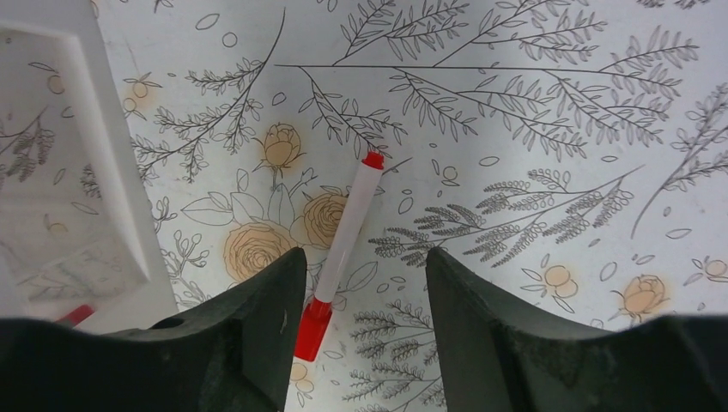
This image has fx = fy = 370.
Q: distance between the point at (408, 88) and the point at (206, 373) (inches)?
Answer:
4.9
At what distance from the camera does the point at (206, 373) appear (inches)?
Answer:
2.3
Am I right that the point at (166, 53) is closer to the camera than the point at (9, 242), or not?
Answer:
yes
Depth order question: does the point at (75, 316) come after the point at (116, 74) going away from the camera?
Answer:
yes
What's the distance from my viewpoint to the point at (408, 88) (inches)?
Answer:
5.9
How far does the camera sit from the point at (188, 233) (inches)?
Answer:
7.1
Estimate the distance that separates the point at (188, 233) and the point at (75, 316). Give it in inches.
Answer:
3.5
